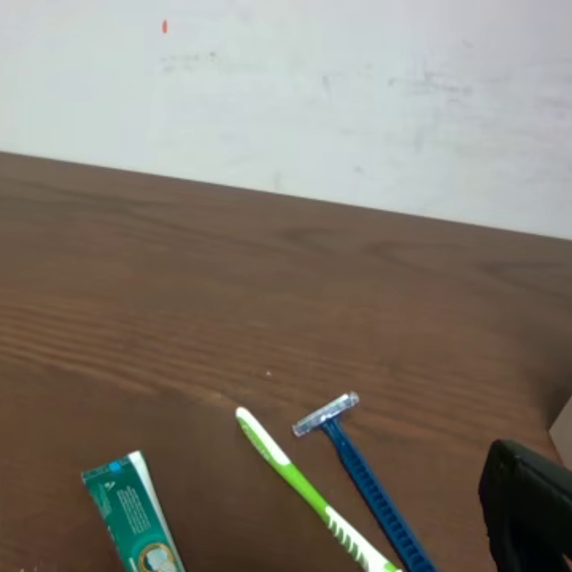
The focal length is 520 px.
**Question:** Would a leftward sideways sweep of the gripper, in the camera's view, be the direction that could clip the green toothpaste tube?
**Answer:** Yes.

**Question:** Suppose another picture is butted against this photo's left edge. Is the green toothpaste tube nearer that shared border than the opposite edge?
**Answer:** Yes.

